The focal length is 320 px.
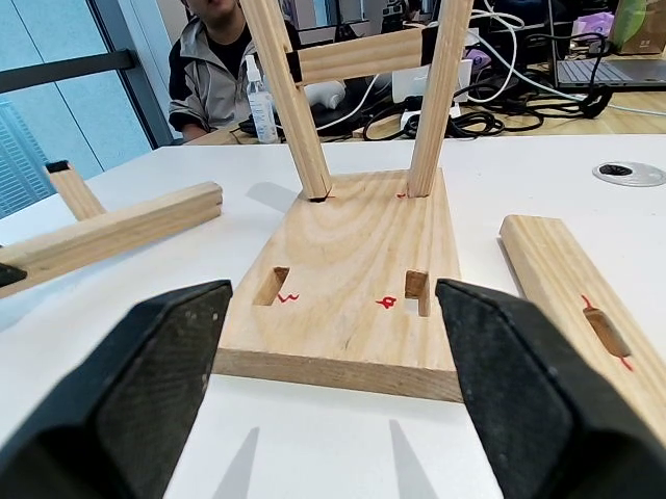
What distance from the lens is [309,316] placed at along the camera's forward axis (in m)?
0.171

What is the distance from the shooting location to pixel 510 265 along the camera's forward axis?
0.219 m

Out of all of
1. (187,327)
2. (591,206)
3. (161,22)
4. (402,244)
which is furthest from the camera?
(161,22)

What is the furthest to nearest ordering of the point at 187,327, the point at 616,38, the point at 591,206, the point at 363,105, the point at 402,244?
the point at 616,38 → the point at 363,105 → the point at 591,206 → the point at 402,244 → the point at 187,327

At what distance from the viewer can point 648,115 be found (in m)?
0.433

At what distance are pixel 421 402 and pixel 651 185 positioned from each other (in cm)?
30.1

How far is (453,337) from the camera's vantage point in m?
0.091

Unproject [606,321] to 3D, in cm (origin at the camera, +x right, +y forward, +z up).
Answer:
(13.0, 15.0, -2.5)

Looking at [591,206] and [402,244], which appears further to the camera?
[591,206]

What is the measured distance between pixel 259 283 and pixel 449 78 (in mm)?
193

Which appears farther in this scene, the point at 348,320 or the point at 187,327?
the point at 348,320

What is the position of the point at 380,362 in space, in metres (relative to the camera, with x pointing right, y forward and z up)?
(0.022, 0.142, -0.042)

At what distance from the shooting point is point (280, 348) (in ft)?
0.510

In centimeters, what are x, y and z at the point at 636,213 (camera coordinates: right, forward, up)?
(23.7, 24.4, 4.3)

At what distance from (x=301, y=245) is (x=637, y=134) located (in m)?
0.431

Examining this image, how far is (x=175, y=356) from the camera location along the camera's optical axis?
70mm

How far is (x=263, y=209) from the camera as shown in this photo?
347 mm

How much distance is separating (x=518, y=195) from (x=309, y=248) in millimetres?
206

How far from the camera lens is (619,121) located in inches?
17.09

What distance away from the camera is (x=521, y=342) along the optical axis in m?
0.060

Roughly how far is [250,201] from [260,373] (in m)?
0.251

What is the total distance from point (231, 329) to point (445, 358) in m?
0.110

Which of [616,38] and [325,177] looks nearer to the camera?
[325,177]
